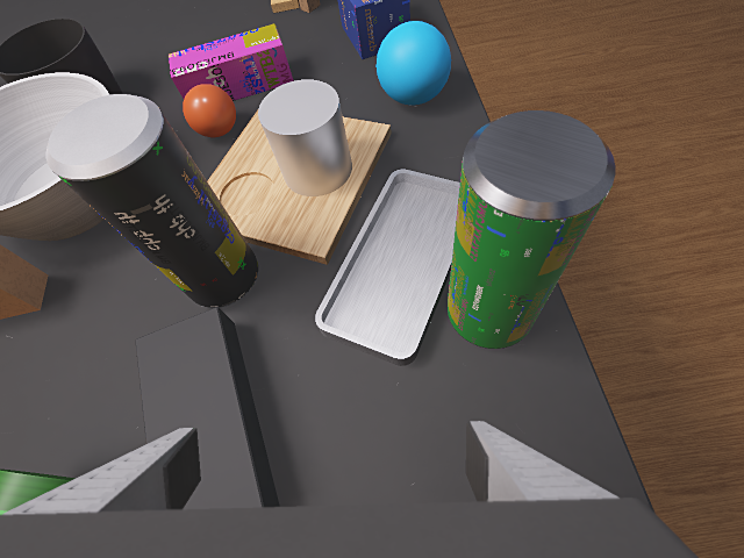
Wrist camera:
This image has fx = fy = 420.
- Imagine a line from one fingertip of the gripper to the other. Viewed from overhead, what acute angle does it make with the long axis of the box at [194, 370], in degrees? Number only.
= 70
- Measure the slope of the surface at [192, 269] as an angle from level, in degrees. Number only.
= 90
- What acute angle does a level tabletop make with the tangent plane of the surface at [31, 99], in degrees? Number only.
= 74
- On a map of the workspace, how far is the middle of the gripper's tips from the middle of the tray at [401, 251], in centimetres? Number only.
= 13.8
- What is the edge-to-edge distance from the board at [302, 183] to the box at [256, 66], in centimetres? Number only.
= 2.8
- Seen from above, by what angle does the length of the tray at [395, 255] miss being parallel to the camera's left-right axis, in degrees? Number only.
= 66
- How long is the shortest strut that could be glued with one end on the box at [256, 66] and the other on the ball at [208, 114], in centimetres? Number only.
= 1.5
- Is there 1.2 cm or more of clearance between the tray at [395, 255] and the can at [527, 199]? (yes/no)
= No
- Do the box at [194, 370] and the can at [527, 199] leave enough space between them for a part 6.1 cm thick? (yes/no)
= Yes
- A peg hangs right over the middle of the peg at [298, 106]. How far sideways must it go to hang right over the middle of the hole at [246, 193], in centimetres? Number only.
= 5.8
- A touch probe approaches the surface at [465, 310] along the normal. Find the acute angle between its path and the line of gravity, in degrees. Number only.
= 90
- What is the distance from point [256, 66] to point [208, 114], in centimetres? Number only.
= 7.3
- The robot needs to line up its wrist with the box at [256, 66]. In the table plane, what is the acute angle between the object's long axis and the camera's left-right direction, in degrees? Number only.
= 17
